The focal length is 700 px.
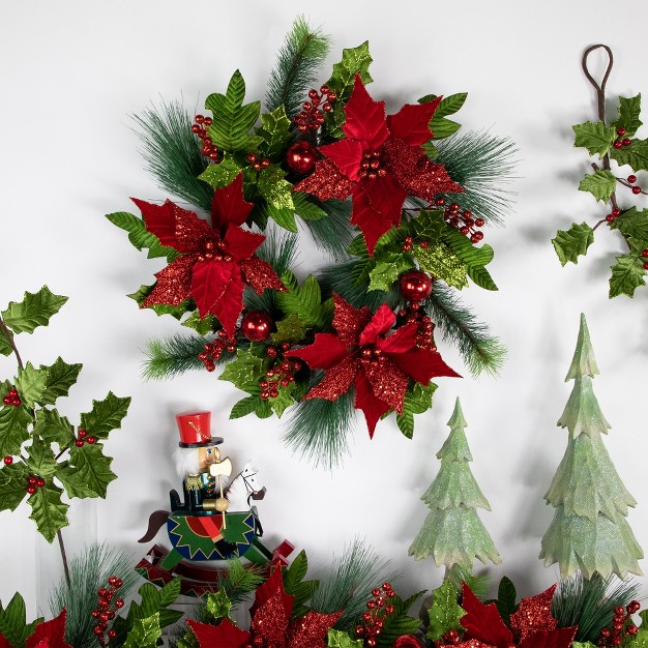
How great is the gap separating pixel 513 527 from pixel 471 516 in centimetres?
12

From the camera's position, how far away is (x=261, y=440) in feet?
3.54

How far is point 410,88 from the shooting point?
103cm

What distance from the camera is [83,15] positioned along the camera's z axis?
40.9 inches

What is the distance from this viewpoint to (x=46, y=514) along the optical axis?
0.95m

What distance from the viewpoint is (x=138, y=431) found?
1.09m

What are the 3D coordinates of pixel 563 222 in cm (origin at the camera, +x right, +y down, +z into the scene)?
(36, -15, 105)

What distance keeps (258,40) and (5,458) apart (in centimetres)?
69

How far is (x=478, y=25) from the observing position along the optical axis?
1022 millimetres

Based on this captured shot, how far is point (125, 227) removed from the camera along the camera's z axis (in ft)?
3.24

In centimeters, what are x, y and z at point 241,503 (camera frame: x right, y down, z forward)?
(-12, 27, 103)

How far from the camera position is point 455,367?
3.48ft

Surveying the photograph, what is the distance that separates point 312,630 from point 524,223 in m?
0.65

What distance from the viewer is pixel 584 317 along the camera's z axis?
1.00 m

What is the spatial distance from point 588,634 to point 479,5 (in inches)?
36.0

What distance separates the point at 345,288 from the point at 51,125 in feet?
1.66

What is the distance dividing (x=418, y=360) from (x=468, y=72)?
43cm

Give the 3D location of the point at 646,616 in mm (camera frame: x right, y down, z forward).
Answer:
(445, 403, 966)
